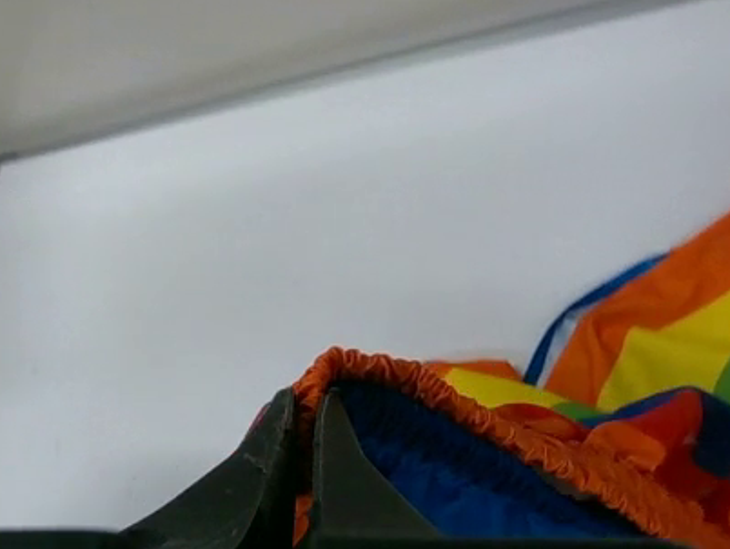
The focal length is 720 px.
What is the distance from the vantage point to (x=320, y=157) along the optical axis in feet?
2.269

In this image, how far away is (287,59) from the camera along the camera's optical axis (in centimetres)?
72.5

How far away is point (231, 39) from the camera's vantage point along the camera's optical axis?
69.7 centimetres

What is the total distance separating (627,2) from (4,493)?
74.0 cm

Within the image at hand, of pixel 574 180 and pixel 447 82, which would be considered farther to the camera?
pixel 447 82

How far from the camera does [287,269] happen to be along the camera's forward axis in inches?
25.77

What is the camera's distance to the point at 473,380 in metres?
0.503

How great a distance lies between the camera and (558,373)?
50.6 cm

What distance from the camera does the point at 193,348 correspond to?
663 millimetres

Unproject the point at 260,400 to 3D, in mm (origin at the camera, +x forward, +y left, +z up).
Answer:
(610, 91, -109)

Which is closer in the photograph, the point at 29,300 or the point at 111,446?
the point at 111,446

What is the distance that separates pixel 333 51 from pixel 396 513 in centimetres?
67.4

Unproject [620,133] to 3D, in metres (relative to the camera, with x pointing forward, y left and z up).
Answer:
(0.575, -0.201, 0.110)

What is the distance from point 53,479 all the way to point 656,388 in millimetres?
548

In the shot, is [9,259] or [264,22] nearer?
[264,22]

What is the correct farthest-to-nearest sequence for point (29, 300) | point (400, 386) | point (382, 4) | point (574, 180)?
point (29, 300) → point (382, 4) → point (574, 180) → point (400, 386)

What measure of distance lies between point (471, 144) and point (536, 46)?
106 millimetres

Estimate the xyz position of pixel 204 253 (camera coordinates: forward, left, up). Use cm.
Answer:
(70.5, 16.0, 2.0)

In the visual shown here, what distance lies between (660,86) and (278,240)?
0.348 meters

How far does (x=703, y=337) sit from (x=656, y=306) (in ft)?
0.121

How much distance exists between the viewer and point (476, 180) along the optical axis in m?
0.611

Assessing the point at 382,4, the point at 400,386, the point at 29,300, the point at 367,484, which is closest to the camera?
the point at 367,484

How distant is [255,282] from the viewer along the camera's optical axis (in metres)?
0.664
